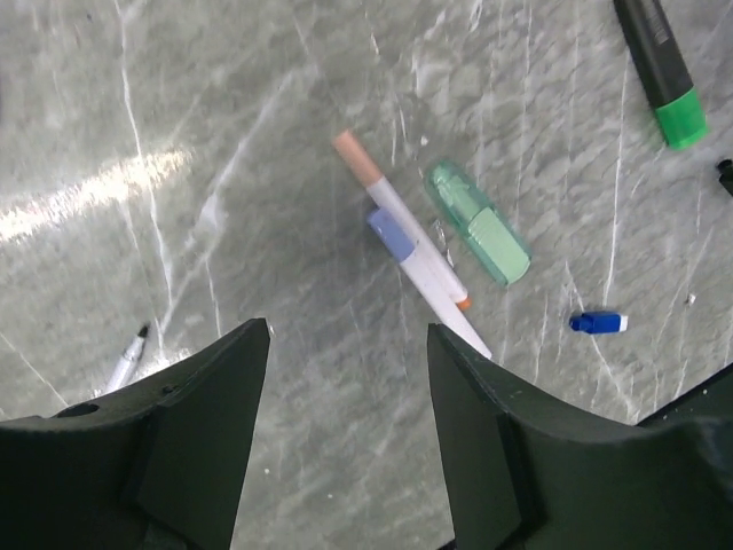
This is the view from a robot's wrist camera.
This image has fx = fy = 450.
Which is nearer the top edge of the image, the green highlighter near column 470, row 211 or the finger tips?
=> the green highlighter near column 470, row 211
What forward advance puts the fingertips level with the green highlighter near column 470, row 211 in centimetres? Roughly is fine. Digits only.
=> 11
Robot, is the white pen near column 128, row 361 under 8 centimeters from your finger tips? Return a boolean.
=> false
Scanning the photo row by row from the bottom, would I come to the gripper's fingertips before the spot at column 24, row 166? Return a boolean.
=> true
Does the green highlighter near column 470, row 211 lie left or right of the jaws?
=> right
